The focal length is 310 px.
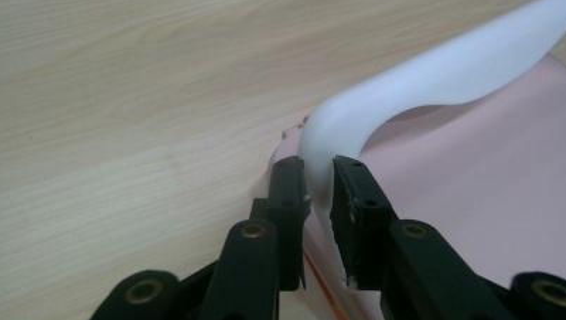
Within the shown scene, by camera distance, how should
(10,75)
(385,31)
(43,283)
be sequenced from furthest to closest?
1. (385,31)
2. (10,75)
3. (43,283)

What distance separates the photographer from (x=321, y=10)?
358 millimetres

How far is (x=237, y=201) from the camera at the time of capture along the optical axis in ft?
0.99

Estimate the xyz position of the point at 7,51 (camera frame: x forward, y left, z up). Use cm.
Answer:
(28.0, 24.9, 9.8)

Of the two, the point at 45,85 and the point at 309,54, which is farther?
the point at 309,54

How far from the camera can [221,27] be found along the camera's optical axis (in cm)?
32.9

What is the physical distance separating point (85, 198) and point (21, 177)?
0.05m

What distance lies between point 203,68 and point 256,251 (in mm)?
286

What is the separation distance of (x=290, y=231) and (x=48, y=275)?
279 mm

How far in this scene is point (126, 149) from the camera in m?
0.29

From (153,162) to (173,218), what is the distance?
57 millimetres

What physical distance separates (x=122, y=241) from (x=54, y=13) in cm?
22.6

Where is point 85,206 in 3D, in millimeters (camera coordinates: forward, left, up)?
(273, 175, -41)

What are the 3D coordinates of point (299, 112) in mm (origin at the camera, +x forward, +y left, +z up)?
(331, -18, 51)

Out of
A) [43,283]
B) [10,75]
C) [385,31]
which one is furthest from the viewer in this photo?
[385,31]

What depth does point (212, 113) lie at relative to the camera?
31.1 centimetres

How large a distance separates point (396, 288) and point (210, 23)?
0.33 meters

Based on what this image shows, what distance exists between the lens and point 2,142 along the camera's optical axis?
26.7cm

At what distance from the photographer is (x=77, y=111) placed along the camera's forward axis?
0.934 feet

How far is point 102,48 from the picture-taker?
0.980ft

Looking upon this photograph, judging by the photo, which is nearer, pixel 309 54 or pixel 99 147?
pixel 99 147

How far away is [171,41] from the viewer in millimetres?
315

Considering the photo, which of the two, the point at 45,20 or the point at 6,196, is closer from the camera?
the point at 6,196
